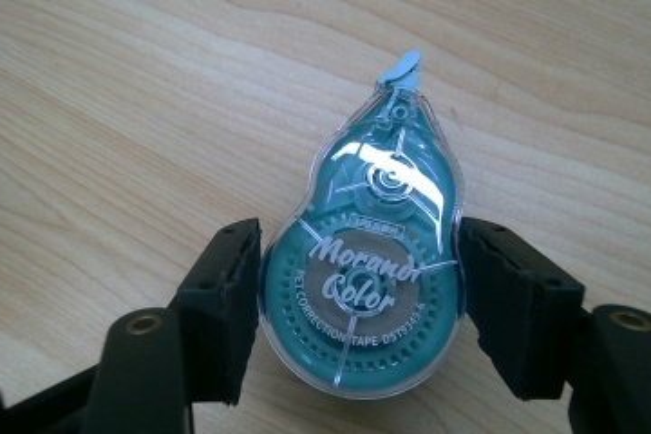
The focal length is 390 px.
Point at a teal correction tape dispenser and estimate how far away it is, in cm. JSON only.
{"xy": [360, 295], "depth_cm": 8.5}
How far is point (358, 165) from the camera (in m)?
0.09
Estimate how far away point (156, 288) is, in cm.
13.0
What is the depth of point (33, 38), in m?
0.15
